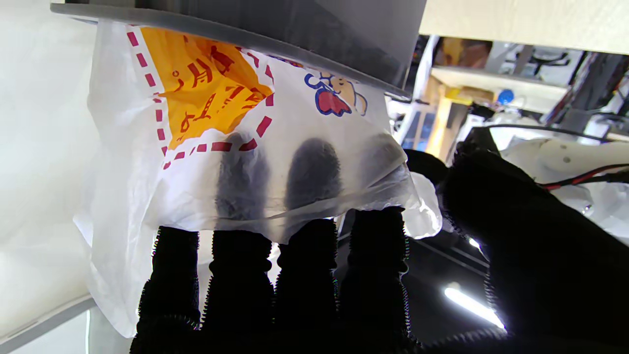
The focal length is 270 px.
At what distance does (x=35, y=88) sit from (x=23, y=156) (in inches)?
3.18

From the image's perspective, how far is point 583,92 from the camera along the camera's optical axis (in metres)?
1.705

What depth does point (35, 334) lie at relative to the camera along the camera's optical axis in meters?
0.393

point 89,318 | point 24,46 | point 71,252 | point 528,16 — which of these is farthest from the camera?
point 528,16

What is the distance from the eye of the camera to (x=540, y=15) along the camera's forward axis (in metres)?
0.593

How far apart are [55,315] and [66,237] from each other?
15.2cm

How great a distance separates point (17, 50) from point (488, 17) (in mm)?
908

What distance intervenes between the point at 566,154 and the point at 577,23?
47.8 cm

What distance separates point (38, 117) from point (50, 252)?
0.581ft

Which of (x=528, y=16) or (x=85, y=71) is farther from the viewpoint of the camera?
(x=528, y=16)

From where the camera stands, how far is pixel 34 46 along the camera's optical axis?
0.296 m

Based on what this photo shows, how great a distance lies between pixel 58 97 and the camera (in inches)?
12.72

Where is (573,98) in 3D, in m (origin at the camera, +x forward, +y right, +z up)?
(1.756, 1.784, 0.536)

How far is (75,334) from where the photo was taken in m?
0.451

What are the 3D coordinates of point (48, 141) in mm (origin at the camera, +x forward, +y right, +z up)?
(324, -315, 46)

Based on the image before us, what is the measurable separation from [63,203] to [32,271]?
0.096m

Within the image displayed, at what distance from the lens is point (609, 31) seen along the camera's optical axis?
0.558 metres

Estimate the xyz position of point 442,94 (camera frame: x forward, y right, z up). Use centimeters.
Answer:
(227.3, 116.3, 71.4)

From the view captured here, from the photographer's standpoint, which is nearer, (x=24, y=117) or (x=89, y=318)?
(x=24, y=117)

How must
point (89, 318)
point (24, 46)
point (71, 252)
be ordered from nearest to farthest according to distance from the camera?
1. point (24, 46)
2. point (71, 252)
3. point (89, 318)

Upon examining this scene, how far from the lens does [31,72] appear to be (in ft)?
0.983

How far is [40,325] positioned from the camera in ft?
1.288

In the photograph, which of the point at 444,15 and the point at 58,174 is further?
the point at 444,15
